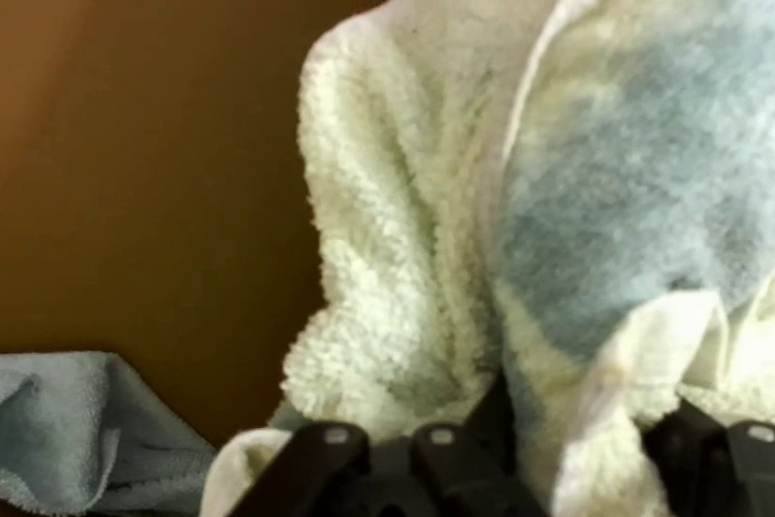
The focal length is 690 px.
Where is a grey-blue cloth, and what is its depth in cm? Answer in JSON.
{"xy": [45, 427], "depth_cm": 36.8}
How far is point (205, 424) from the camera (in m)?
0.417
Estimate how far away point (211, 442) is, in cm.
42.2
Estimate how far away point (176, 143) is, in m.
0.382
